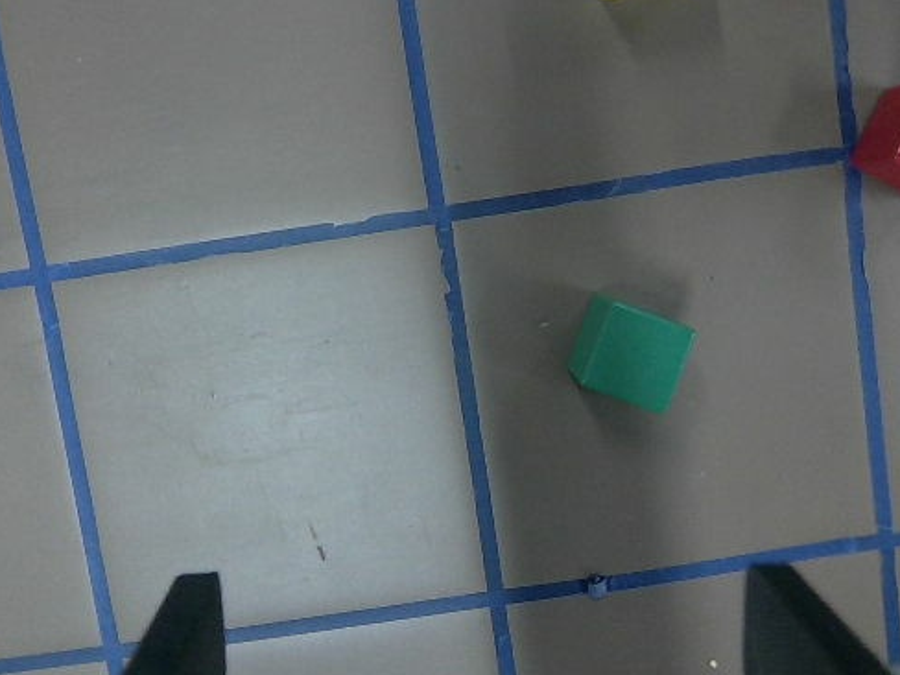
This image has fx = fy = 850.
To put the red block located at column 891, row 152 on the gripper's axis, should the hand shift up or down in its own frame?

up

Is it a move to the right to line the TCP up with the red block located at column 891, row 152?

yes

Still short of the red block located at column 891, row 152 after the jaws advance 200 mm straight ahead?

yes

